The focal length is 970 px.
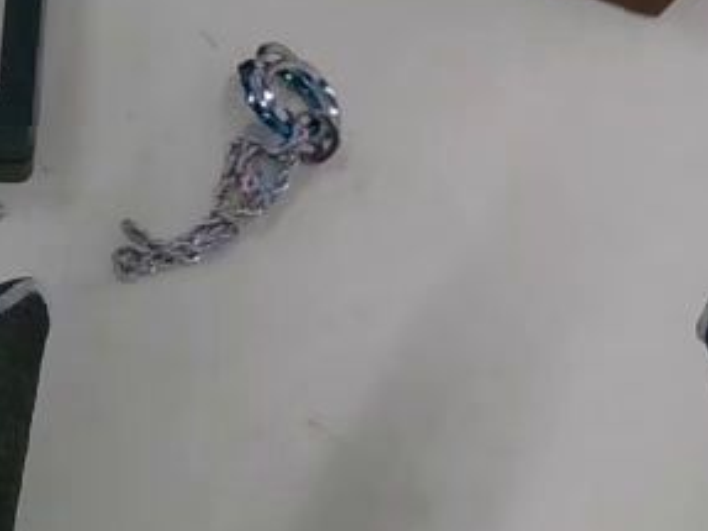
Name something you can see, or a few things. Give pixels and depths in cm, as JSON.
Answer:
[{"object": "silver trinket", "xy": [247, 159], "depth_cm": 18.5}]

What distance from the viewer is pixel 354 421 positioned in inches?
6.86

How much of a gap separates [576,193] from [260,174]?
0.226 feet

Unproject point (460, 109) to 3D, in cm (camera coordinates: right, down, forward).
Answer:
(2.2, -3.3, 20.7)

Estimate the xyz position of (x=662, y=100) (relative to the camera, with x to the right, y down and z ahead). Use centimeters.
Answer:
(7.1, -3.8, 22.6)

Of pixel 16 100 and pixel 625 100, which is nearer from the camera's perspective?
pixel 16 100

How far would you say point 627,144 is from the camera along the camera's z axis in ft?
0.714

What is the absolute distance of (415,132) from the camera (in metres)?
0.201

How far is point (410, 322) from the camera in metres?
0.185

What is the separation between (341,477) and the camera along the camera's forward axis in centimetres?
17.0

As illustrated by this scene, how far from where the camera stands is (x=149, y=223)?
0.177 meters

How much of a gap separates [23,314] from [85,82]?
99 mm

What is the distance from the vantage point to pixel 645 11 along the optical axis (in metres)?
0.233

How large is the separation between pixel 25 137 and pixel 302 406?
6.7 centimetres

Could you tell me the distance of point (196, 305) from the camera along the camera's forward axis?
6.84 inches

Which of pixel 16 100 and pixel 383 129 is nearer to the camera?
pixel 16 100

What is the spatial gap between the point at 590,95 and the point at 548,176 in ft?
0.087
